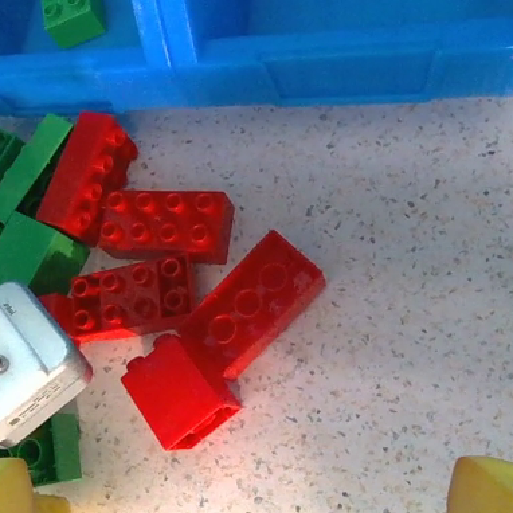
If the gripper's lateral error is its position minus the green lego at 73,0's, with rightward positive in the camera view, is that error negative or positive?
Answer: positive
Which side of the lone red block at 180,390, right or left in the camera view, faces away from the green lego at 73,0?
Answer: right
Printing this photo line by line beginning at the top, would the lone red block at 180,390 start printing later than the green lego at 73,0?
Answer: yes
